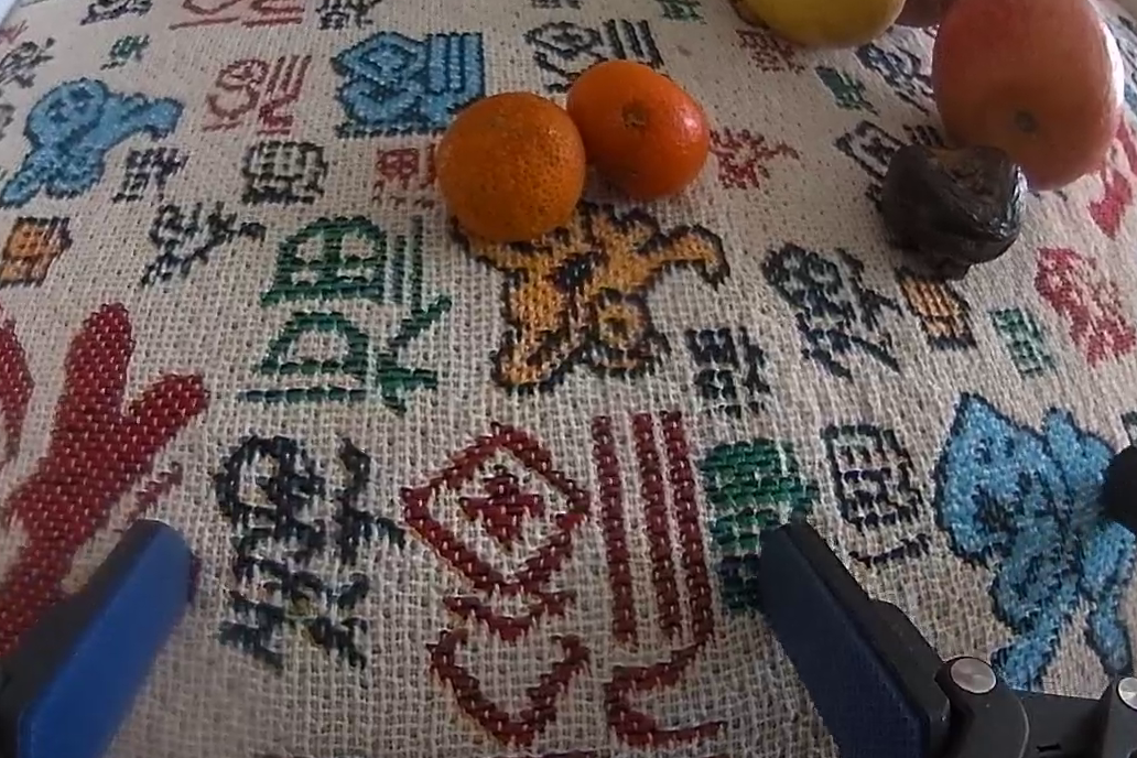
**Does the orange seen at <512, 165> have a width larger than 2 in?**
No

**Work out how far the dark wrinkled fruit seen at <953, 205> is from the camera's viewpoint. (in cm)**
Roughly 12.5 cm

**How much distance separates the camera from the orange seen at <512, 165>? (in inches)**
Roughly 5.2 in

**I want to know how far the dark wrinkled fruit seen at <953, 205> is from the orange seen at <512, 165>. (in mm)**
Roughly 102 mm

